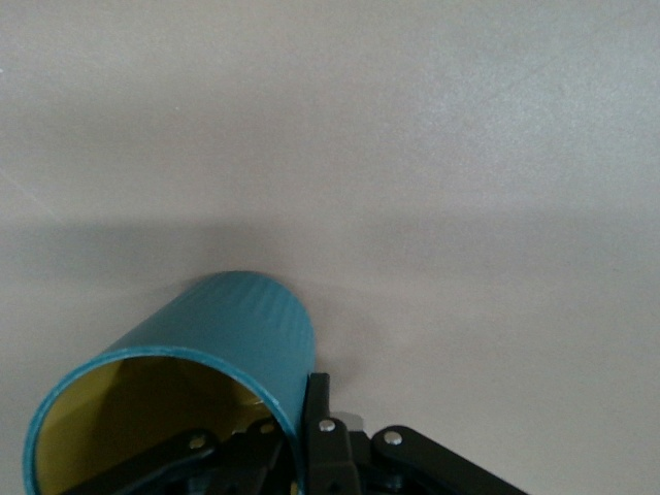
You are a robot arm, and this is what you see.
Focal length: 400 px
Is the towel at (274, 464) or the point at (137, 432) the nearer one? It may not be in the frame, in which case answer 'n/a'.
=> n/a
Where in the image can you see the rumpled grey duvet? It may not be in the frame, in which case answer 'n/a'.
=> n/a
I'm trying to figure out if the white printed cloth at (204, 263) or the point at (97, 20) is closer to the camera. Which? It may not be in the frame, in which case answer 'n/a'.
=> n/a
